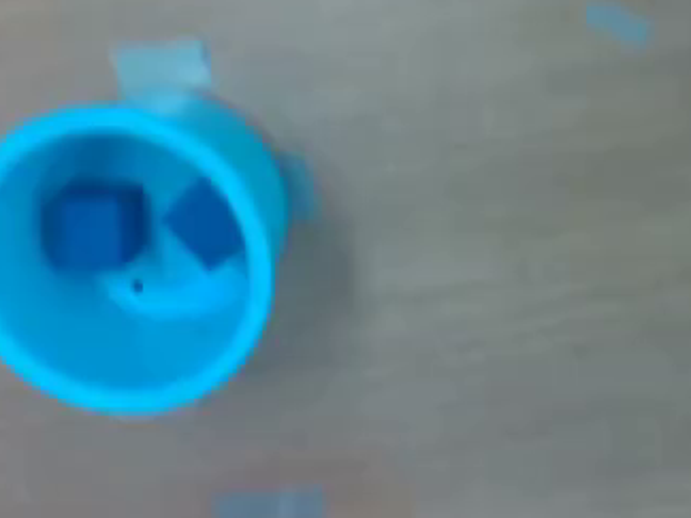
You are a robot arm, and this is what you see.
[request] Is the blue cube at x=92, y=218 too broad to fit between fingers with a 1.9 inches opening?
[reply] no
[request] The blue cube at x=92, y=218 remains still. In the picture, must the blue cup travel down or up to get to it?
[reply] up
[request] Holding the camera still, in which sideways direction must the blue cup be moved to be centred in the image?
[reply] right
